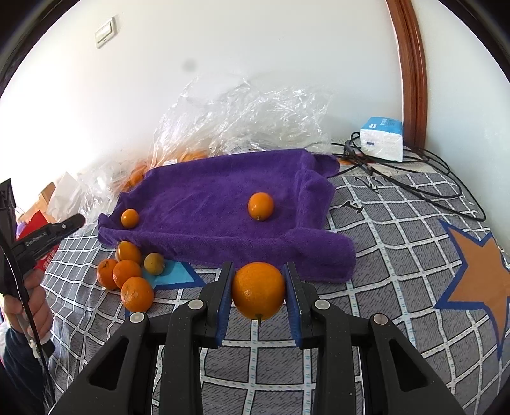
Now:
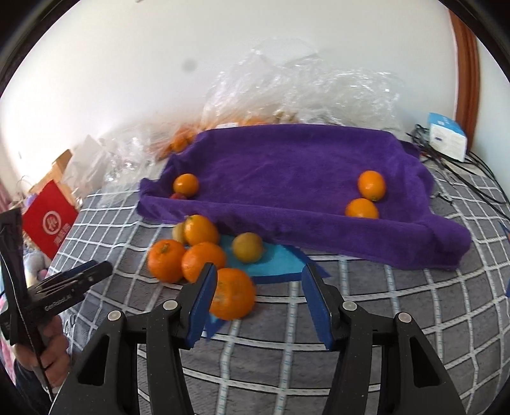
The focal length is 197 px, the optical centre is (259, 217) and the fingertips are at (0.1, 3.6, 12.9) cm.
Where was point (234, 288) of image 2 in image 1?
[134, 289]
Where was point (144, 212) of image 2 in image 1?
[102, 240]
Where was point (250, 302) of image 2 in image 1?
[148, 301]
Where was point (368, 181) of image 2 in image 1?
[254, 203]
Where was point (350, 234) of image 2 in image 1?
[220, 251]
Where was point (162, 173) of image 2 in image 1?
[114, 209]
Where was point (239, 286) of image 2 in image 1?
[138, 288]
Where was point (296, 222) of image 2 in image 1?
[179, 243]
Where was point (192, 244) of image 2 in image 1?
[122, 262]
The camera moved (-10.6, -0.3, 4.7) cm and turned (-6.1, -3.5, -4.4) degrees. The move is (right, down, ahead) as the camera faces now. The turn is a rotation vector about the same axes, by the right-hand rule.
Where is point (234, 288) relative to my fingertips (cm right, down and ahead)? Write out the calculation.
In image 1: (134, 289)
Lens distortion: too large to triangulate
Depth ~ 13.1 cm
Right of the camera ~ -1.7 cm
Down from the camera ~ 5.0 cm
Offset = (right, down, depth) - fingertips = (-1.7, 5.0, 13.1) - (0.1, 3.6, 12.9) = (-1.8, 1.4, 0.2) cm
Is that point where the fingertips would close? maybe
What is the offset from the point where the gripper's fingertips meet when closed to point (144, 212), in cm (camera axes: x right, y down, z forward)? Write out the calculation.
In image 1: (102, 240)
Lens distortion: too large to triangulate
Depth ~ 23.8 cm
Right of the camera ~ -15.8 cm
Down from the camera ~ -0.7 cm
Offset = (right, down, depth) - fingertips = (-15.8, -0.7, 23.8) - (0.1, 3.6, 12.9) = (-15.9, -4.3, 10.9) cm
Is that point where the fingertips would close? no
